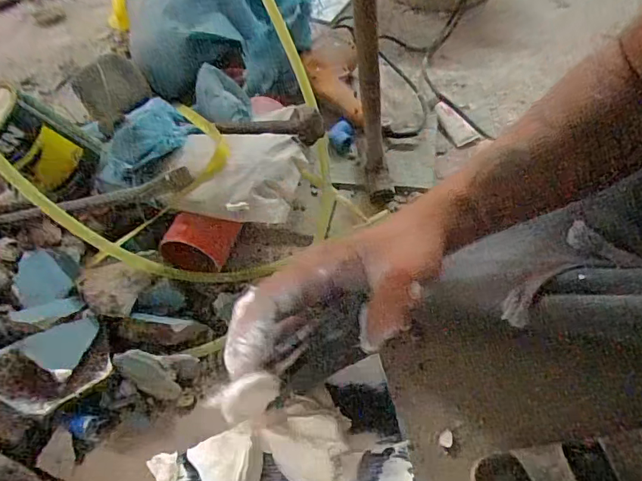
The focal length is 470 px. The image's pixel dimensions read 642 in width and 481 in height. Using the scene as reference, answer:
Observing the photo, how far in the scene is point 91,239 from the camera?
0.505 metres

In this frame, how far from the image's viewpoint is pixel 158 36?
2.389 feet

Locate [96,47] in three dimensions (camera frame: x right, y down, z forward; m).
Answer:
(-0.440, -0.379, 0.914)

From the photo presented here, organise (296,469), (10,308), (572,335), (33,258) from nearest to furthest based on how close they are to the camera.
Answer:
(296,469) → (572,335) → (10,308) → (33,258)

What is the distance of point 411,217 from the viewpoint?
0.940ft

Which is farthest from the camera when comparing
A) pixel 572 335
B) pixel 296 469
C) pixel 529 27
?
pixel 529 27

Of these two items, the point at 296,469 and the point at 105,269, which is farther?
the point at 105,269

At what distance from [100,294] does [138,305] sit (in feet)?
0.150

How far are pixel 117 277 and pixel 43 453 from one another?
190mm

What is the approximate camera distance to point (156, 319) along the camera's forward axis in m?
0.530

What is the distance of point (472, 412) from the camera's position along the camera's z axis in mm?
489

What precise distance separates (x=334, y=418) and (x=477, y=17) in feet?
3.049

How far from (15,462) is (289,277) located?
0.343 metres

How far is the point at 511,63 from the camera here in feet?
2.736

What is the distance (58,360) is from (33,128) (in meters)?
0.288

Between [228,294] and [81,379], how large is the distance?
0.597 feet

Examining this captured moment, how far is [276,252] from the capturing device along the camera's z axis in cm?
62.5

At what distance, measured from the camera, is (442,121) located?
76.2 centimetres

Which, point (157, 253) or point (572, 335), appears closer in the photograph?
point (572, 335)

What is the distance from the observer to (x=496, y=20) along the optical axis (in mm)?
944

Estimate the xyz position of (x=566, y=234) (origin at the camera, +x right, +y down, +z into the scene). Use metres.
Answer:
(0.210, -0.005, 0.398)

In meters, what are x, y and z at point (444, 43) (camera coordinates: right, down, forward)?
(0.235, -0.375, 0.884)

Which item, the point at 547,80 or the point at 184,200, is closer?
the point at 184,200
